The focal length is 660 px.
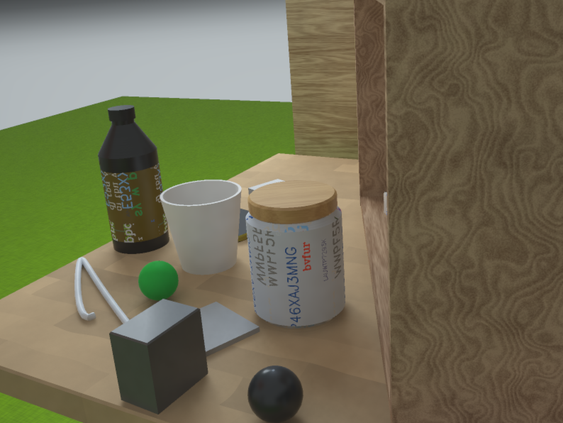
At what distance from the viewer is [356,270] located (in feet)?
2.295

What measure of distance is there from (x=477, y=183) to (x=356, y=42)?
0.468 meters

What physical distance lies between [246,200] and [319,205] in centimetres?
39.0

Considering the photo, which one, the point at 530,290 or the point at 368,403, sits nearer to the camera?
the point at 530,290

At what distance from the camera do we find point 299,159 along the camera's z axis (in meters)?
1.125

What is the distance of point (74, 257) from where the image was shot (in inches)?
111.31

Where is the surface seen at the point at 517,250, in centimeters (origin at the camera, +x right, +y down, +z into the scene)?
(14.3, 2.4, 40.0)

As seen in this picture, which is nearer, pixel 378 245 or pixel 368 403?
pixel 368 403

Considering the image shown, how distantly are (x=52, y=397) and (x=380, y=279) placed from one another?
316 mm

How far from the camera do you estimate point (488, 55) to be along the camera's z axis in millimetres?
361

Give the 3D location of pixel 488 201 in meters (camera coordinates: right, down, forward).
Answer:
(0.122, -0.006, 0.390)

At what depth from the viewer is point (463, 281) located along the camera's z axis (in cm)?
40.9

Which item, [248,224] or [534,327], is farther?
[248,224]

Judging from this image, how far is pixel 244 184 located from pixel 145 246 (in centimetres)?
26.4

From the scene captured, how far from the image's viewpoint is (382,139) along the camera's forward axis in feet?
2.800

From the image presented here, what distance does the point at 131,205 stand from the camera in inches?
30.08

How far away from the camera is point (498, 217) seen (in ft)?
1.290
